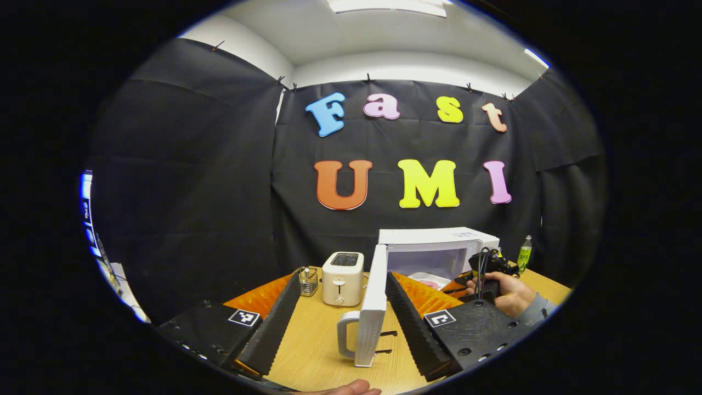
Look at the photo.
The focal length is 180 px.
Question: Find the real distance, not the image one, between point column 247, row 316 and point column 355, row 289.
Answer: 45.4 centimetres

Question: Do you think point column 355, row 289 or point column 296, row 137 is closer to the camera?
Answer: Point column 355, row 289

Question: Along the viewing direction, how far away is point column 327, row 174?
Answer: 89.3 centimetres

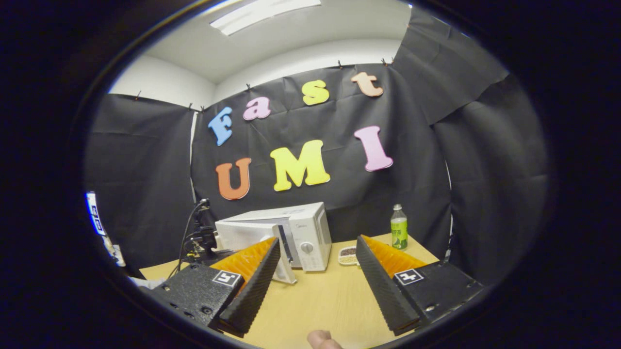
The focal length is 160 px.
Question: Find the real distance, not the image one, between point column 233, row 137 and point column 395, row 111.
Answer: 111.8 centimetres

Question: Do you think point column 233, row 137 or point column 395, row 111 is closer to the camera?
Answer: Point column 395, row 111

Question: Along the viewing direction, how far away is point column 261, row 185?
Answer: 95.2 centimetres

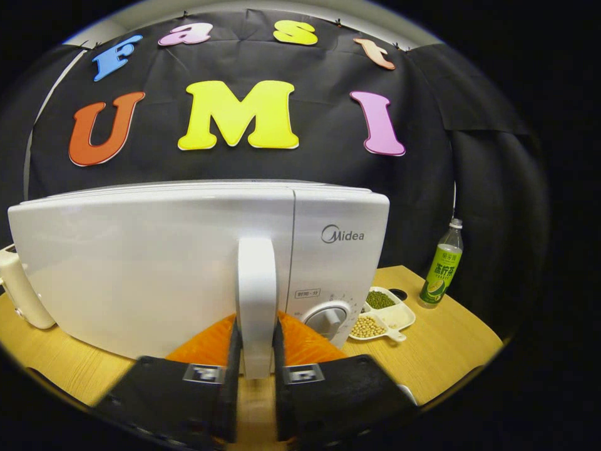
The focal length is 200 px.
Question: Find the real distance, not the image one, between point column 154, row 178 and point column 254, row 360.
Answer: 54.1 centimetres

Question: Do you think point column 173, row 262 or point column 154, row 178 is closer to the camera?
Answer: Point column 173, row 262

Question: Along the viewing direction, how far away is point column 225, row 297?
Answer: 11.2 centimetres

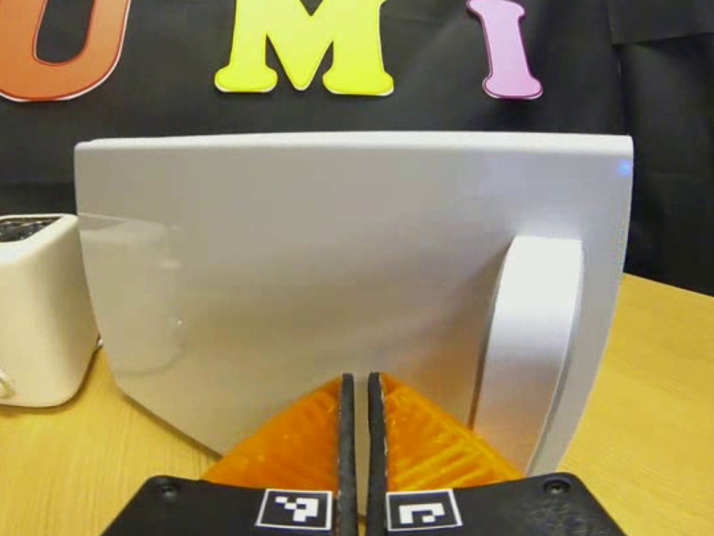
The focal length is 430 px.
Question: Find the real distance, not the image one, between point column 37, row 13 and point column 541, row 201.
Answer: 80.9 centimetres

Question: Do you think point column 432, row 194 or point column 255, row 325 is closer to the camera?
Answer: Point column 432, row 194

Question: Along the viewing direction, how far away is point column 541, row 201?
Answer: 12.4 centimetres

